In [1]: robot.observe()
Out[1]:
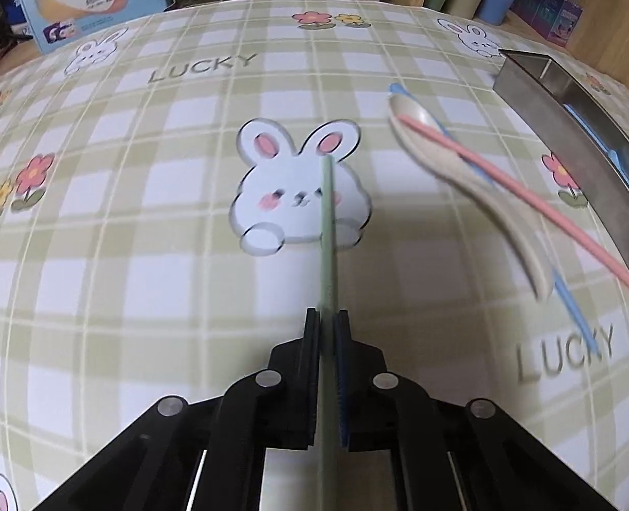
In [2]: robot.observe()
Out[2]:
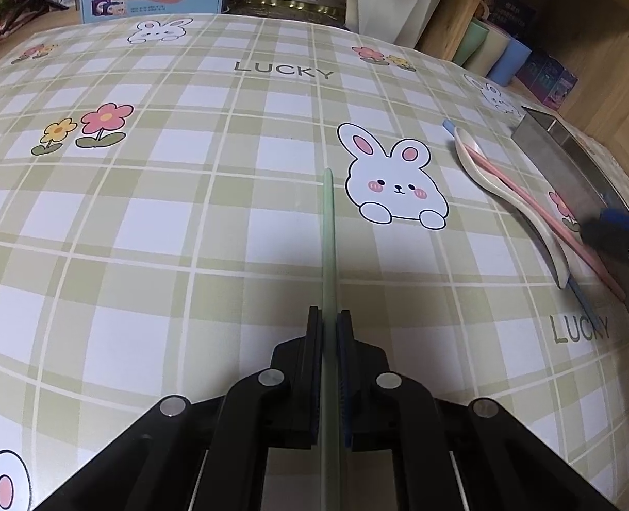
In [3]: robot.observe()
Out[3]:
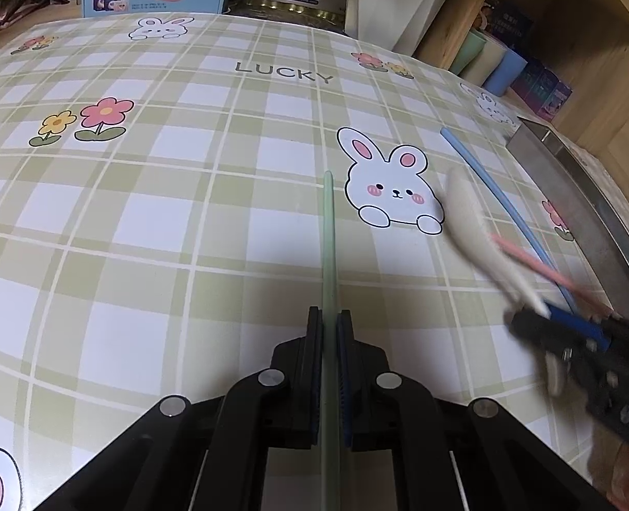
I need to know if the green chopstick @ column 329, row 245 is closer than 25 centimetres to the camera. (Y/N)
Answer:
Y.
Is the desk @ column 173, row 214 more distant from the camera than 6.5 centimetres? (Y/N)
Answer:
Y.
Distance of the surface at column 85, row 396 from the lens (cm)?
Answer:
8.9 centimetres.
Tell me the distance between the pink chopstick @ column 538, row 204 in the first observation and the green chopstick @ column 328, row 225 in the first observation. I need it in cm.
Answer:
13.5 centimetres.
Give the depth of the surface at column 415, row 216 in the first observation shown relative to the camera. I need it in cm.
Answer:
15.9 centimetres.
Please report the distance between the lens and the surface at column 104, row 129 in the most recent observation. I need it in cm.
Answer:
16.2 centimetres.
